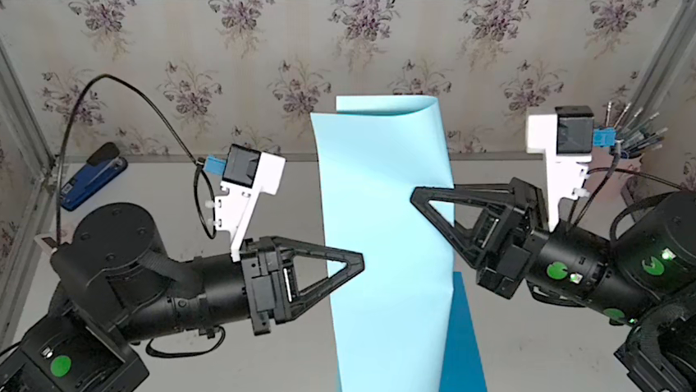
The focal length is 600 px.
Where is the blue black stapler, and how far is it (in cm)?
(106, 164), 116.9 cm
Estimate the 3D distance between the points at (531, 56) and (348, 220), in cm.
77.6
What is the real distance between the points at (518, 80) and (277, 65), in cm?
46.2
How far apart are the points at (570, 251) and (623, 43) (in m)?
0.790
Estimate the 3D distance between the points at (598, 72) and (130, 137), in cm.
92.1
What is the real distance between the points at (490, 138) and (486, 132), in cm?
2.5
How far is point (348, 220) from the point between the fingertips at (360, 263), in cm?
3.8
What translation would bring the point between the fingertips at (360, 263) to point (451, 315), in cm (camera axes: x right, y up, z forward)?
7.9, -4.6, 1.1
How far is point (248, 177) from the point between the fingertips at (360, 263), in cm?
12.0
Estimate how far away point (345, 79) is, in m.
1.136
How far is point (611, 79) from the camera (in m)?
1.141
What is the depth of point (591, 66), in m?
1.117
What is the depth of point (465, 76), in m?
1.138
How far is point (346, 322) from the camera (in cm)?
50.5
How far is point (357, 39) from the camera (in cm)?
108.2
